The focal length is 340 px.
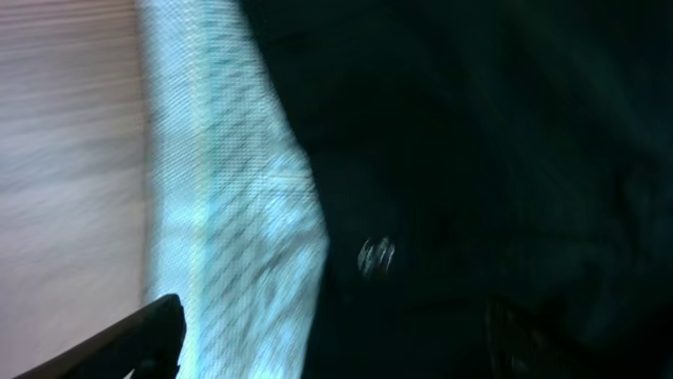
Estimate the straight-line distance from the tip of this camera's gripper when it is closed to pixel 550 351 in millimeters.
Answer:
52

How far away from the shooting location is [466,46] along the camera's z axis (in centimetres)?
17.4

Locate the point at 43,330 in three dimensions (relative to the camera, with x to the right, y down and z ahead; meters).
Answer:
(-0.119, 0.057, 0.137)

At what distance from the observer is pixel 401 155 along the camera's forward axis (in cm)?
17.0

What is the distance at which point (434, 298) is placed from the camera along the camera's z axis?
0.180 meters

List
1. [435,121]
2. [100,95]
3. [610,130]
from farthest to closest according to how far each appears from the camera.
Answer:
[610,130], [435,121], [100,95]

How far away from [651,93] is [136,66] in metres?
0.285

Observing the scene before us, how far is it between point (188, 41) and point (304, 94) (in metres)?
0.052

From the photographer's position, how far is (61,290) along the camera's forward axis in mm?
137

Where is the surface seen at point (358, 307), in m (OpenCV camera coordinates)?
(0.010, 0.059, 0.171)

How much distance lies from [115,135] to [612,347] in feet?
0.989

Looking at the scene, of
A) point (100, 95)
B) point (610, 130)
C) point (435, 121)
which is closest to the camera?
point (100, 95)

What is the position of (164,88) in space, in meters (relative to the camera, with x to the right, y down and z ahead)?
(-0.071, -0.042, 0.140)

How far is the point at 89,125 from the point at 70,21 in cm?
3.9

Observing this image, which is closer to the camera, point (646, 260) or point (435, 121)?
point (435, 121)

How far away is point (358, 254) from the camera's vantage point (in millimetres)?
169

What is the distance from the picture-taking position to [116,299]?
0.143m

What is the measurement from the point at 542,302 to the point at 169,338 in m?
0.199

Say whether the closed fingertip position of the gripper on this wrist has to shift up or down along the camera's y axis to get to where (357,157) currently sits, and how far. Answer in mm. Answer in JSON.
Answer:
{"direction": "up", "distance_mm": 49}

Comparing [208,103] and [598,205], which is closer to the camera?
[208,103]

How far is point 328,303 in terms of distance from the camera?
0.548ft

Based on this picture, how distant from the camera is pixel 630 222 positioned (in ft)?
0.703

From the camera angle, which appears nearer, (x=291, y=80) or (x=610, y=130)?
(x=291, y=80)

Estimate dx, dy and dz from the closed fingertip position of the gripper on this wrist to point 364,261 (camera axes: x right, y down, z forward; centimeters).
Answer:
(1.4, 0.2, 7.5)

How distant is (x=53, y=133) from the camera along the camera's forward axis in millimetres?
131

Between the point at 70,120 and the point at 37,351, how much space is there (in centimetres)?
9.4

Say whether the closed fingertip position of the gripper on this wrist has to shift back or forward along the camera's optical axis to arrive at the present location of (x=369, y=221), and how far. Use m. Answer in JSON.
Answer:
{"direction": "forward", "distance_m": 0.074}
